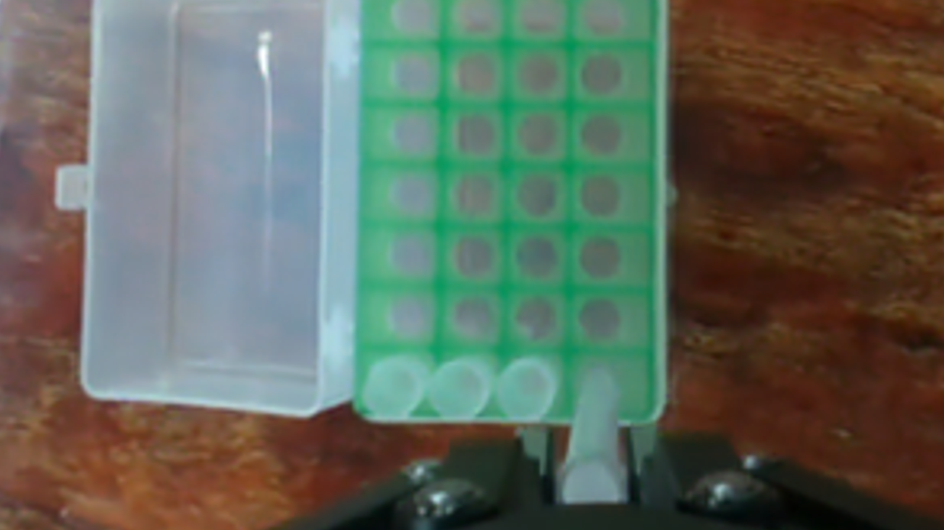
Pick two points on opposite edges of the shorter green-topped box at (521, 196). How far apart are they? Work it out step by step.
Actual span ≈ 8.4 cm
Opposite edges: (361, 195), (665, 198)
Apparent span = √((665 − 361)² + (198 − 195)²) = 304 px
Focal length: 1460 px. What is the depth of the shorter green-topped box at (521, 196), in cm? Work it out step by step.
Depth = focal length × actual span / apparent span = 1460 × 8.4 / 304 = 40.3 cm
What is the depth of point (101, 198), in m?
0.453
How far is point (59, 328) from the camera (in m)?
0.540
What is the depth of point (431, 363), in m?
0.397
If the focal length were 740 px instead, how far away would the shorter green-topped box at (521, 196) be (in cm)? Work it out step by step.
Depth = focal length × actual span / apparent span = 740 × 8.4 / 304 = 20.4 cm
